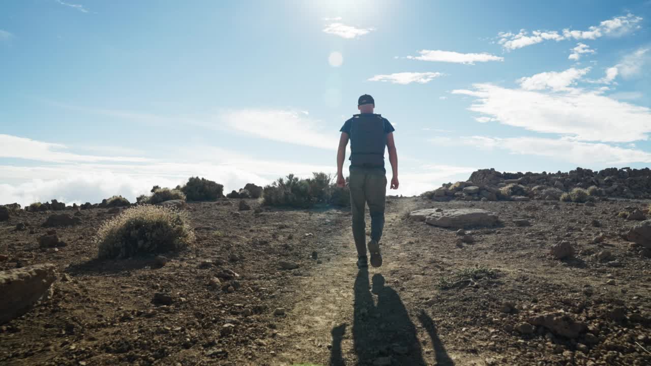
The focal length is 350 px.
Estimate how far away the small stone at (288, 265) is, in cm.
564.5
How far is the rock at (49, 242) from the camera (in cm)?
626.2
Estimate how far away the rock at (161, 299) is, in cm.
382.6
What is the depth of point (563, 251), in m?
5.297
